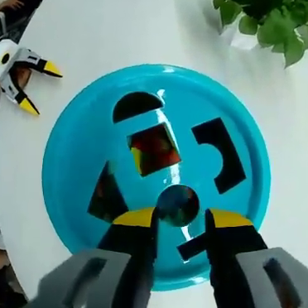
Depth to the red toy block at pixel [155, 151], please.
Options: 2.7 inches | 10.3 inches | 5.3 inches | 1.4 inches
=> 5.3 inches
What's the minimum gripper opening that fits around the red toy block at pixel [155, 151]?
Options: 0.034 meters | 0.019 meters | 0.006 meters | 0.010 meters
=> 0.034 meters
